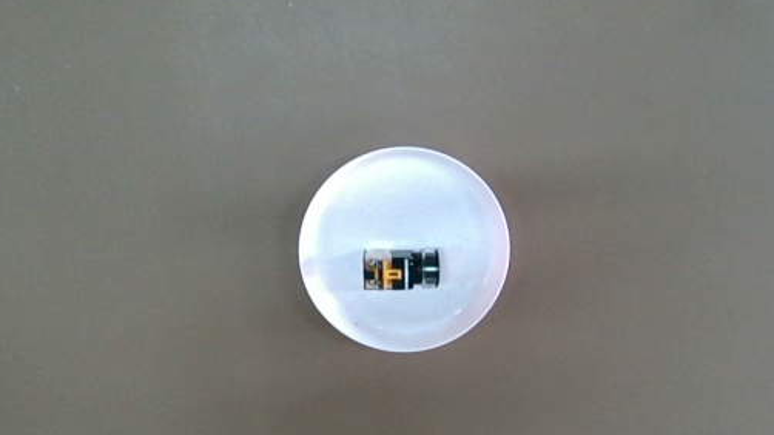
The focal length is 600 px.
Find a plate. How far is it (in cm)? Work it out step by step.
Location: (410, 199)
Endpoints: (299, 249), (509, 249)
Apparent span = 509 − 299 = 210 px
Real span ≈ 18.5 cm
Depth = focal length × real span / apparent span = 600 × 18.5 / 210 = 52.9 cm
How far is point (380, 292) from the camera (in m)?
0.550
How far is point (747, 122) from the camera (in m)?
0.515
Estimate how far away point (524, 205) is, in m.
0.532
